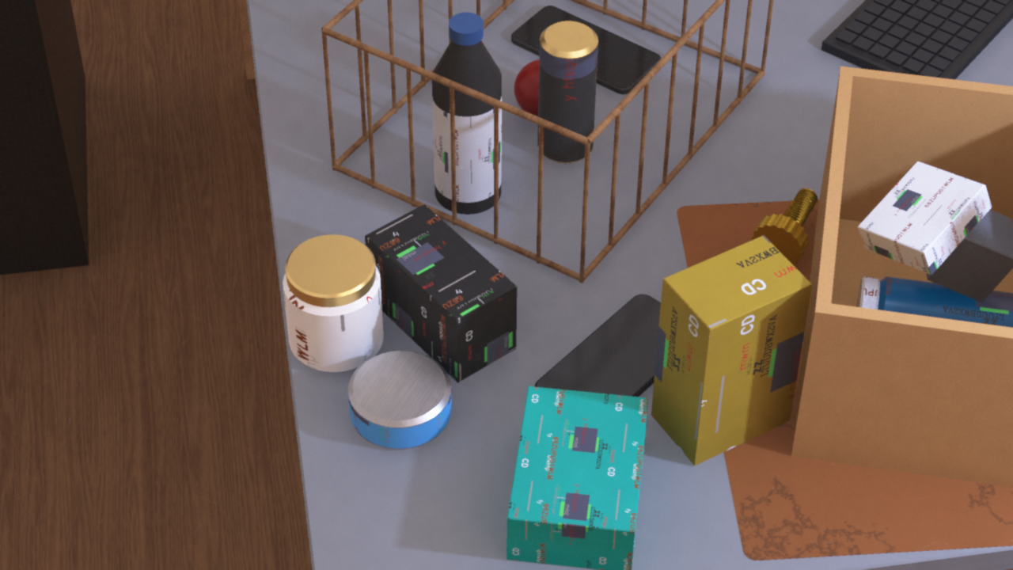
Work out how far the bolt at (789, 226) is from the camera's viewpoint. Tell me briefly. Depth: 1.75 meters.
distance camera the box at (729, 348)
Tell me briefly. Approximately 1.53 meters.
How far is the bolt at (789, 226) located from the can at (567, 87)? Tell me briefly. Just about 0.24 meters.
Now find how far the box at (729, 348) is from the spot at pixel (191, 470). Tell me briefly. roughly 1.25 meters
